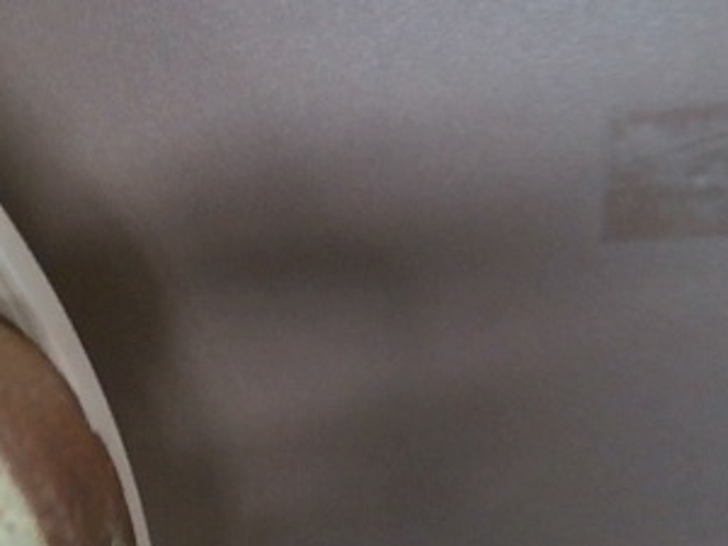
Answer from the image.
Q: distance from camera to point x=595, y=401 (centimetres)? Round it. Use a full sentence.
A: Along the camera's viewing axis, point x=595, y=401 is 18 centimeters out.
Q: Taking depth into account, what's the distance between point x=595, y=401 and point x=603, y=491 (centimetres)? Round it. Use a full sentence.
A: The segment joining point x=595, y=401 and point x=603, y=491 has a length of 2 centimeters.
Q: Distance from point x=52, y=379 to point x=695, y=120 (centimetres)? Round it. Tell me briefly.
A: Straight-line distance, point x=695, y=120 to point x=52, y=379: 12 centimeters.
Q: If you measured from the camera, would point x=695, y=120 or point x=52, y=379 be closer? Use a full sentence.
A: Between point x=52, y=379 and point x=695, y=120, the nearer to the camera turns out to be point x=52, y=379.
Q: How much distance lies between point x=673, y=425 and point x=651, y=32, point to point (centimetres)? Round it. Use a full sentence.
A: The direct distance between point x=673, y=425 and point x=651, y=32 works out to 7 centimeters.
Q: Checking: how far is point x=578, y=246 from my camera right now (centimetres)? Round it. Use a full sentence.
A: The z-distance from the camera to point x=578, y=246 is 18 centimeters.
